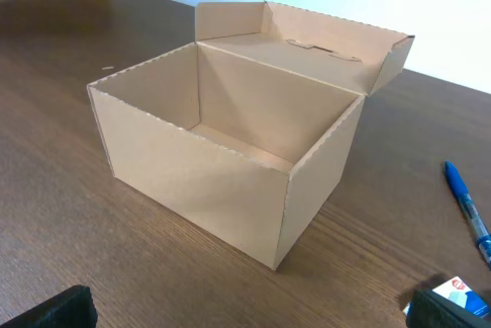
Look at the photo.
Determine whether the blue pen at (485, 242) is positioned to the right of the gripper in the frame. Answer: yes
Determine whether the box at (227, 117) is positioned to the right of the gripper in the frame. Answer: no
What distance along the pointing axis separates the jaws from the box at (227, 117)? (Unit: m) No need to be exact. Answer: around 0.31 m
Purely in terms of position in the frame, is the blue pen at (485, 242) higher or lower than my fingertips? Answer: higher
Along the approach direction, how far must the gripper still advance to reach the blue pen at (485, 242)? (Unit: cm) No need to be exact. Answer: around 17 cm
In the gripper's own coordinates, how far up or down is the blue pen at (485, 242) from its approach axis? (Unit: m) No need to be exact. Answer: down 0.10 m
